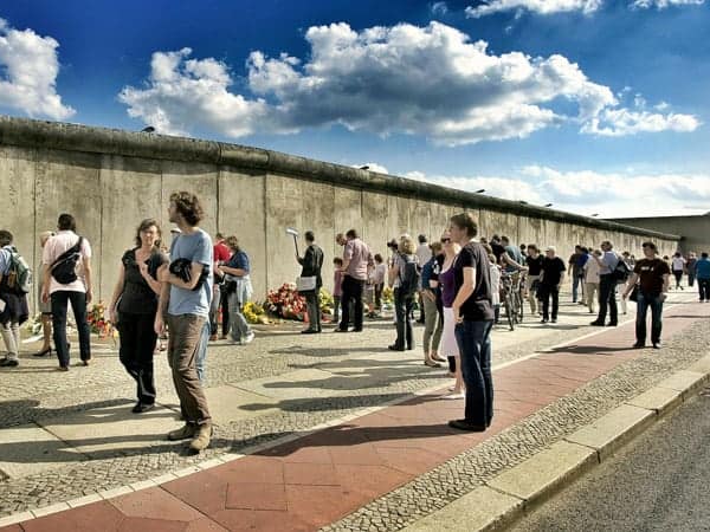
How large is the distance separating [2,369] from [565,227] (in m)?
26.2

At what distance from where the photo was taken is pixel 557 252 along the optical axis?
86.8 ft

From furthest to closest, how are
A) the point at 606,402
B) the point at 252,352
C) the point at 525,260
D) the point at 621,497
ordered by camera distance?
the point at 525,260 > the point at 252,352 > the point at 606,402 > the point at 621,497

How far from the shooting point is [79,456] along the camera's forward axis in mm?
3617

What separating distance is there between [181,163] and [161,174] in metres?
0.51

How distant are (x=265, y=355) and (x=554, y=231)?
21.8 meters

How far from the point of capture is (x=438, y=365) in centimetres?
702

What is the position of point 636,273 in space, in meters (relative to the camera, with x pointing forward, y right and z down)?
(9.69, 4.73, 0.13)

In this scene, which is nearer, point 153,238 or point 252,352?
point 153,238

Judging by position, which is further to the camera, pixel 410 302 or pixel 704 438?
pixel 410 302

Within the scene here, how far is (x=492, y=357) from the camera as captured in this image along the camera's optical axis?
7.74 metres

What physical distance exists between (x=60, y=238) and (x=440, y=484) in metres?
5.01

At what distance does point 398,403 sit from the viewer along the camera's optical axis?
5216 millimetres

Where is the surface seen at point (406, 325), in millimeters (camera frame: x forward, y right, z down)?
(8225, 751, 887)

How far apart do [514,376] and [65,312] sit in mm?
5232

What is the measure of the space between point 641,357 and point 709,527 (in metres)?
5.26

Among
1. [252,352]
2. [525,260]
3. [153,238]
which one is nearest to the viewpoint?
[153,238]

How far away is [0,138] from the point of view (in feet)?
27.1

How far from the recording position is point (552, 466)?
3.89 meters

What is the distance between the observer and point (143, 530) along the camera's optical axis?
2.71m

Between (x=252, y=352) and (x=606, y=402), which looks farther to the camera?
(x=252, y=352)

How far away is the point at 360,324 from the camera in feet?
32.2

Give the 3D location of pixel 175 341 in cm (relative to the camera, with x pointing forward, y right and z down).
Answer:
(387, -129, 54)
